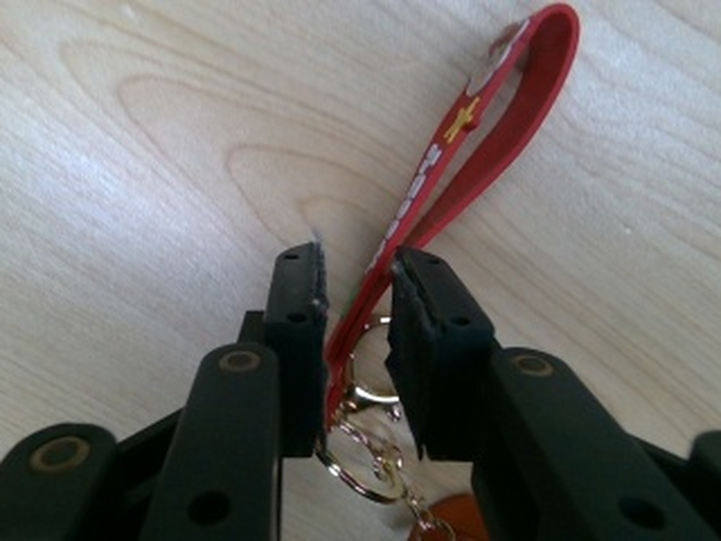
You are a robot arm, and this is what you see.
how far pixel 129,303 from pixel 665,217
1: 229 mm
2: 138 mm
-> 2
Tell me if pixel 521,43 is nearer to the camera than 60 mm.
1: No
2: Yes
-> 1
how far apart pixel 521,43 and pixel 363,217
1: 52 mm
2: 28 mm
-> 1
